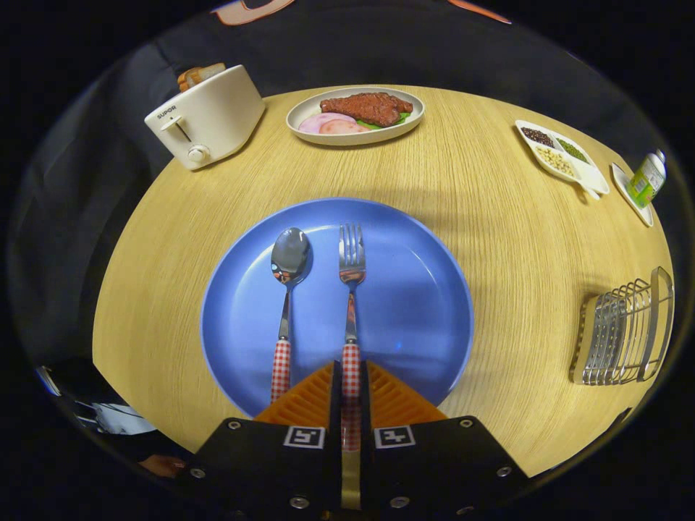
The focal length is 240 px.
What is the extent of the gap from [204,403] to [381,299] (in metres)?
0.200

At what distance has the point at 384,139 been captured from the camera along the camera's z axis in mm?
241

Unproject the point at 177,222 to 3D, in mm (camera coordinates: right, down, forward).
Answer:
(-229, -62, 257)

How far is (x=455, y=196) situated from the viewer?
0.680ft

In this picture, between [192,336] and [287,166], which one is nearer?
[192,336]

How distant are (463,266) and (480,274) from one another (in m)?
0.016

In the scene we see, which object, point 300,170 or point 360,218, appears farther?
point 300,170

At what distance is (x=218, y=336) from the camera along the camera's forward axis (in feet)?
0.519

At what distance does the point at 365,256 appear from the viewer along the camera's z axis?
0.181 m

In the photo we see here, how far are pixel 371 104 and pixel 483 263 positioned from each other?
28.2 cm

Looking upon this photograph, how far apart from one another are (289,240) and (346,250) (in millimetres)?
47

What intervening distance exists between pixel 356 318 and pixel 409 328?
3.8 centimetres

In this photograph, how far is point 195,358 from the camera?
172 millimetres

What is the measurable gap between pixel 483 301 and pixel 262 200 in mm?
243

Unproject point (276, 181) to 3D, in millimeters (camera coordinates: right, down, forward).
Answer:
(-82, -106, 253)

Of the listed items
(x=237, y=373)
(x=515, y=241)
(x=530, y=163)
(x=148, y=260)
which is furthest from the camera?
(x=148, y=260)

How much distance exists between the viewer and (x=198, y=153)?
254 mm

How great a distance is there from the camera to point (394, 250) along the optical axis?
179mm

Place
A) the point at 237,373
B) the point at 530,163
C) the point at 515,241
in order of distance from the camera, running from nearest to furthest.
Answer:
the point at 237,373
the point at 515,241
the point at 530,163

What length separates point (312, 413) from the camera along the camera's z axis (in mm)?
81

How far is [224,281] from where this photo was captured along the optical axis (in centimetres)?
17.2

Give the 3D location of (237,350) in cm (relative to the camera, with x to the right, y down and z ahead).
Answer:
(-8.8, 8.1, 16.1)

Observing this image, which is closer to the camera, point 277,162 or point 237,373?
point 237,373
